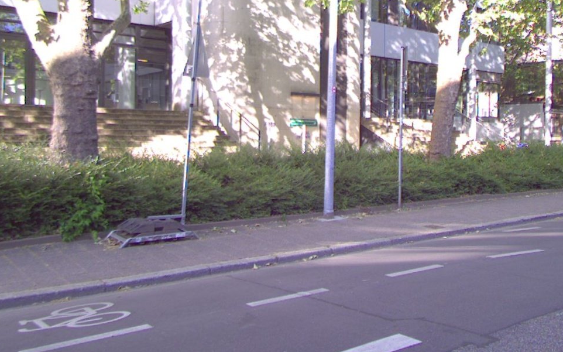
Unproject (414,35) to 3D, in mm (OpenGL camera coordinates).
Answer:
(7262, 7359, -30872)

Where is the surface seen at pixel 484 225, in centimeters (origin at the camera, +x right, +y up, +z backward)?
(368, -85, -1039)

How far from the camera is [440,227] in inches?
389

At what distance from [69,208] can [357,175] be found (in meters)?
5.92

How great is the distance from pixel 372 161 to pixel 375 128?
1051cm

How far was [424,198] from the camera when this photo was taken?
41.0 ft

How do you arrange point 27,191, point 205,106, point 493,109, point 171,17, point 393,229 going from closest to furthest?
point 27,191, point 393,229, point 205,106, point 171,17, point 493,109

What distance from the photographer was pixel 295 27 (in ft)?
65.8

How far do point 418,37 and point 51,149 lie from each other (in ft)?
85.8

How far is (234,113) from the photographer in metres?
19.1

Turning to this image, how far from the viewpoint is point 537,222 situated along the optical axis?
35.9 feet

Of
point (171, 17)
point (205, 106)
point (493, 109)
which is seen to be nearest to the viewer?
point (205, 106)

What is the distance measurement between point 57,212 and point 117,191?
2.74 feet

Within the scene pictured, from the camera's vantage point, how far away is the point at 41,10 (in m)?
8.86

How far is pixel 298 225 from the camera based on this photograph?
961 cm

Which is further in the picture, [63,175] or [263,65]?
[263,65]

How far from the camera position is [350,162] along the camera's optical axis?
1191 cm

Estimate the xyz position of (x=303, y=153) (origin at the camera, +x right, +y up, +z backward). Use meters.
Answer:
(0.50, 0.47, -12.71)

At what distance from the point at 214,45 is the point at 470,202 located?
399 inches

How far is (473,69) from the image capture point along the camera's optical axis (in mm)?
28037

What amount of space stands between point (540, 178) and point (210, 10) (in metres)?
11.4

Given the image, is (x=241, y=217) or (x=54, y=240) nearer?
(x=54, y=240)

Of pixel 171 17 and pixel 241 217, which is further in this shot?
pixel 171 17
